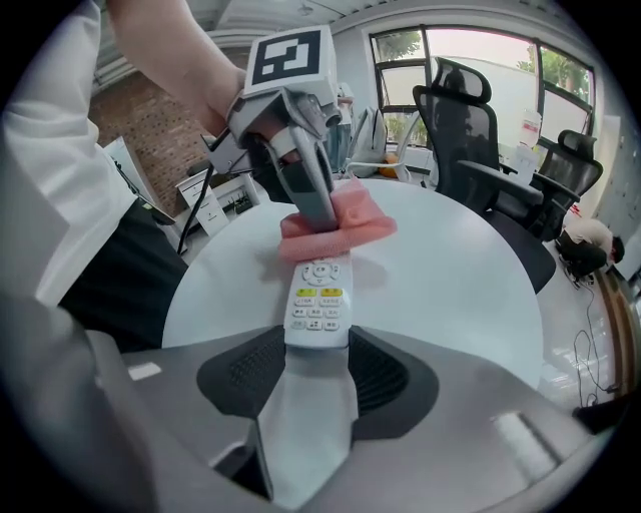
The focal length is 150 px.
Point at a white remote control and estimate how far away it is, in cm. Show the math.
Position in the image: (318, 297)
Opposite edges: (317, 260), (317, 348)
Apparent size = 348 - 260 = 88 px
Actual size ≈ 7.2 cm
Distance = focal length · actual size / apparent size = 150 · 7.2 / 88 = 12.3 cm
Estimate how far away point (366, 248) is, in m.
0.177
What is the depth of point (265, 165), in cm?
13.2
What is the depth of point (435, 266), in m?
0.141
